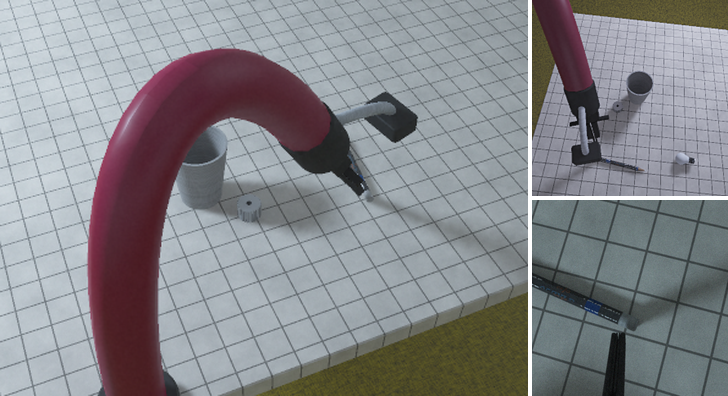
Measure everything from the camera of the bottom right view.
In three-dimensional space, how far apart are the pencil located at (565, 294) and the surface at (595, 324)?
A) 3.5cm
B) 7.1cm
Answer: A)
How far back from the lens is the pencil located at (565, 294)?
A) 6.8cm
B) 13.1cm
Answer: B)
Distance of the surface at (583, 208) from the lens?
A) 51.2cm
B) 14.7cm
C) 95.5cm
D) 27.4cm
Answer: B)
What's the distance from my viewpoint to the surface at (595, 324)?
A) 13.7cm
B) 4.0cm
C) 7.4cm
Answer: A)
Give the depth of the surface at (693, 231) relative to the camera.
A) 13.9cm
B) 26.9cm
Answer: A)
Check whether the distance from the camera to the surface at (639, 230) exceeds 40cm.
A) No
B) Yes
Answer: A)
